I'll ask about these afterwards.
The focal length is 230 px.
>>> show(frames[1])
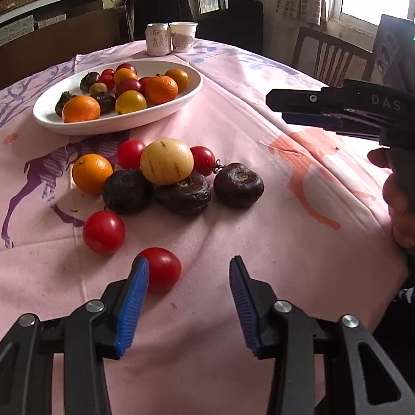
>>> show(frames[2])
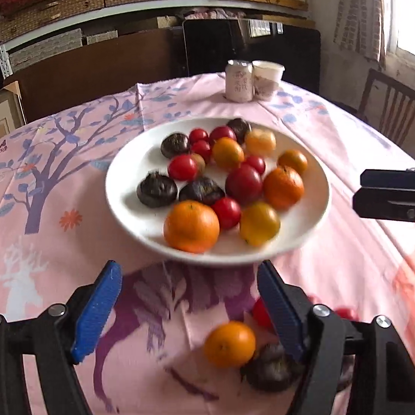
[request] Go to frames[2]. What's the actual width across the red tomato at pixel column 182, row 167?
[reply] approximately 0.033 m
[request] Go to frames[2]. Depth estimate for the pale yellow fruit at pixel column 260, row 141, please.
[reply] approximately 0.287 m
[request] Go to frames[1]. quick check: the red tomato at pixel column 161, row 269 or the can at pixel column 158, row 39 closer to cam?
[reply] the red tomato
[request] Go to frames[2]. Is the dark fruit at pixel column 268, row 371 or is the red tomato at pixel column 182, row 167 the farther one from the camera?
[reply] the red tomato
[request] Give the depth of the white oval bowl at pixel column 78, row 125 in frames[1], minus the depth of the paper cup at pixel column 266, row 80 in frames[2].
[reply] -0.224 m
